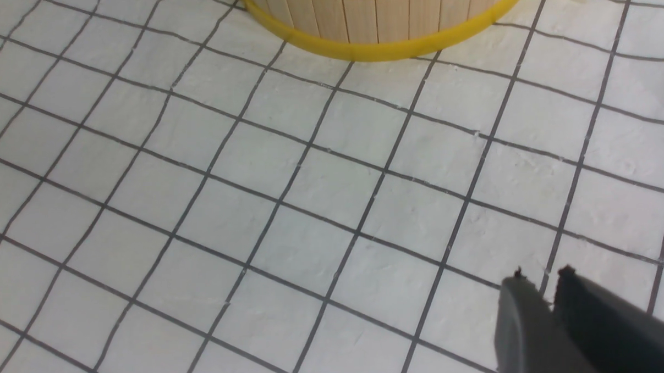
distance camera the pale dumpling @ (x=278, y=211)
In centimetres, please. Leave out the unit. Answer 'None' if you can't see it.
None
Can you see the white tablecloth?
Yes
Is it pixel (x=21, y=198) or pixel (x=619, y=322) that's farther from the camera?
pixel (x=21, y=198)
How far off is pixel (x=212, y=73) from whoever took this picture? In centimetres, please. Leave out the unit.
33.1
